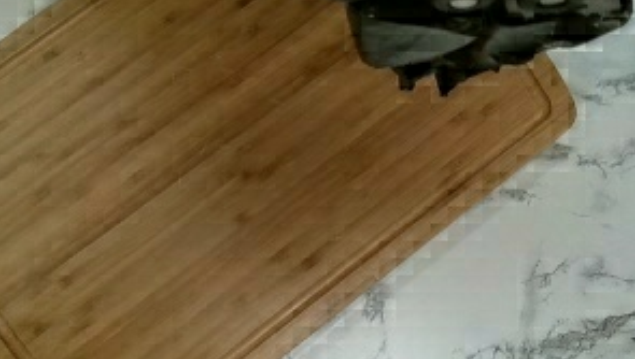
How far into the scene is the bamboo cutting board located at [201, 196], counting from the camera? [cm] Answer in a sentence.
That's 44.3 cm.
How far back from the lens is point [97, 203]? [cm] Tell me briefly.
Somewhere near 44.4 cm.
Work out how far point [623, 340] is from the camera's viewpoint. [cm] Answer in a sentence.
It's about 43.3 cm away.
